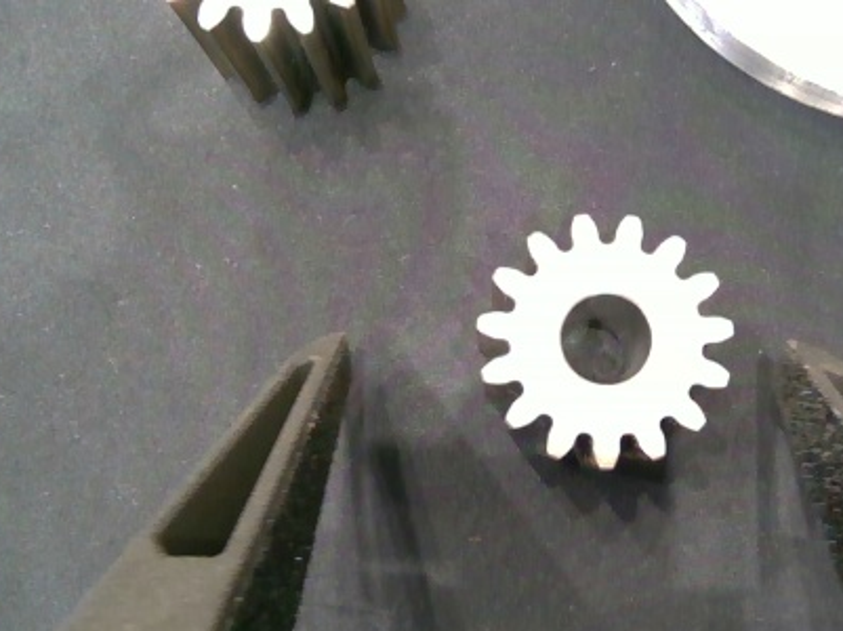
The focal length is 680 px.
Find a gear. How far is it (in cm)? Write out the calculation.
Location: (598, 276)
Opposite edges: (599, 467), (608, 245)
Apparent size = √((608 - 599)² + (467 - 245)²) = 222 px
Real size ≈ 3.6 cm
Depth = focal length · real size / apparent size = 680 · 3.6 / 222 = 11.0 cm
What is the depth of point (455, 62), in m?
0.140
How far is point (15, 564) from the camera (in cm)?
12.8
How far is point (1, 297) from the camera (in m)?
0.132
